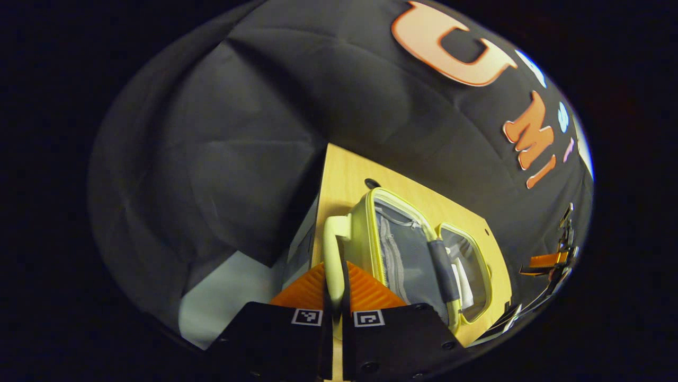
Question: Is the surface at x=376, y=175 at a shallower depth than the surface at x=212, y=130?
Answer: no

Question: How far is the surface at x=420, y=249 located from the surface at x=342, y=163? Give it in centimetres. No need to be exact. Number only.
Answer: 33

Question: the depth at the surface at x=420, y=249? Give it in centimetres. No need to be exact. Number only.
Answer: 28

Question: Which is nearest the camera out of the surface at x=285, y=98 and the surface at x=259, y=276?
Answer: surface at x=285, y=98

Question: Not the pixel distance, the real one: how far is the surface at x=285, y=98 from the surface at x=376, y=175? Give it in centimetres. No need to be exact. Number only.
Answer: 37

Question: How far is the surface at x=212, y=130 from the surface at x=259, y=276? Give it in centimetres. No need to be exact. Number only.
Answer: 83

Question: quick check: the surface at x=342, y=163 or the surface at x=206, y=151 closer to cam?
Answer: surface at x=206, y=151

